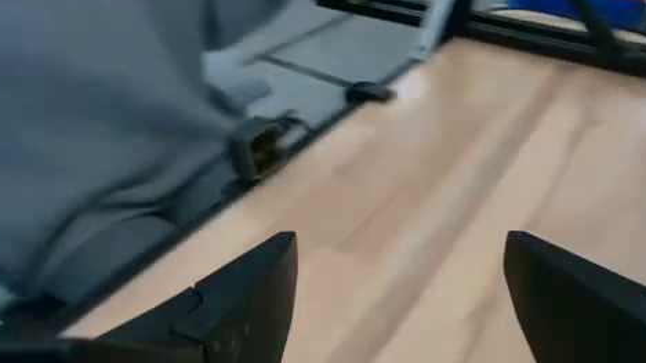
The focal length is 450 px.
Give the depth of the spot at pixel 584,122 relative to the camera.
about 47.1 centimetres
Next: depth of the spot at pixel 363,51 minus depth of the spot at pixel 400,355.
about 38.2 centimetres
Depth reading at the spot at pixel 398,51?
about 65.4 centimetres
